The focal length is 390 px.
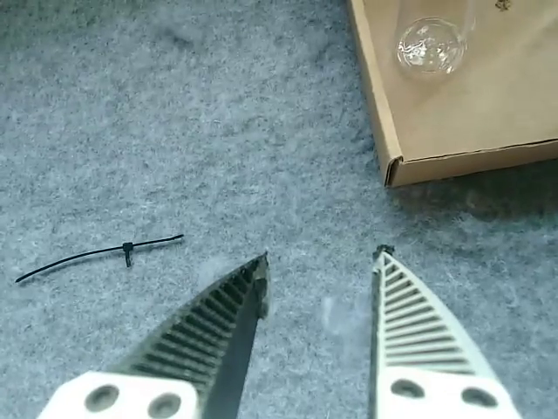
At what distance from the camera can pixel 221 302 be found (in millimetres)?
109

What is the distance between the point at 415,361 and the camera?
0.084 m

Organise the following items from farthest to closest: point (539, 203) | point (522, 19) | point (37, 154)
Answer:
1. point (37, 154)
2. point (522, 19)
3. point (539, 203)

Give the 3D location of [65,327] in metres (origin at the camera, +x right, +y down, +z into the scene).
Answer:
(-0.122, 0.068, 0.226)

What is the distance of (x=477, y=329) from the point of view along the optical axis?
184 millimetres

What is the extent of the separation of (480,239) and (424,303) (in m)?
0.112

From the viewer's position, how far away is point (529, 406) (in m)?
0.173

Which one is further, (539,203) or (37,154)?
(37,154)

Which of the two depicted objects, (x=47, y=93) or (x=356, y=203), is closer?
(x=356, y=203)

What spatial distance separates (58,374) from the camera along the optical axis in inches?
8.70

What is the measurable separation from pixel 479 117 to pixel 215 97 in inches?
5.83

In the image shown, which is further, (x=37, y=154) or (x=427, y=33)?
(x=37, y=154)

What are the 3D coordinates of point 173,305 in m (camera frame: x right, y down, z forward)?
(-0.058, 0.053, 0.216)

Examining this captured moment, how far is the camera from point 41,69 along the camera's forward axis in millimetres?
273

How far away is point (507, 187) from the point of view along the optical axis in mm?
195

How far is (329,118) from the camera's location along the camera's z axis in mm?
222

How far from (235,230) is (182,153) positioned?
59 millimetres

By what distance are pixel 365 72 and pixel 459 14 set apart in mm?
75

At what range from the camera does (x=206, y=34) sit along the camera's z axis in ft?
0.826

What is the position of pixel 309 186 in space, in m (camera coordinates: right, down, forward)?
(0.016, -0.013, 0.215)

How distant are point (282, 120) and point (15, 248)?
7.20 inches

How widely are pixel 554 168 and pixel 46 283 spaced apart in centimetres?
28.3

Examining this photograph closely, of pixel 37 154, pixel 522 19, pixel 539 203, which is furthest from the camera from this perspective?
pixel 37 154
